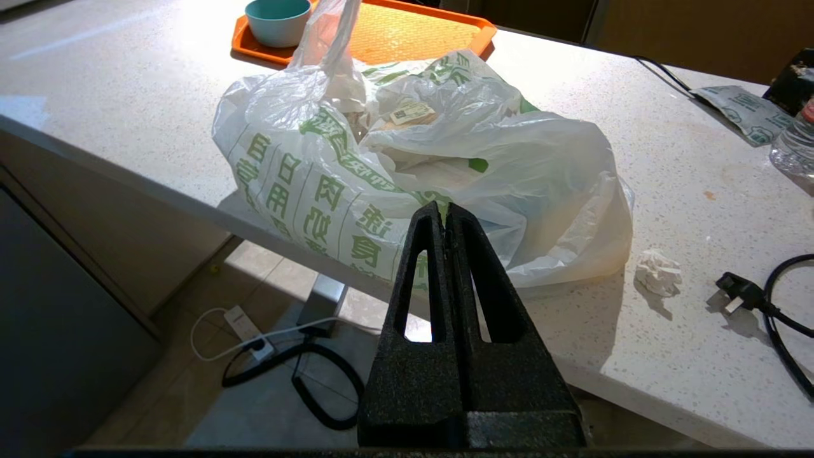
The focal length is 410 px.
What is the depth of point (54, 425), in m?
0.92
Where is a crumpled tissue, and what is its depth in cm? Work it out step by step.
Position in the image: (659, 271)
Endpoints: (648, 290), (668, 259)
Span in the image = √((668 - 648)² + (290 - 259)²) = 37 px
Physical span ≈ 3.4 cm
Distance from the camera = focal length · physical span / span in the image = 410 · 3.4 / 37 = 37.7 cm
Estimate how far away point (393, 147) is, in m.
0.38
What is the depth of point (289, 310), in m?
1.28
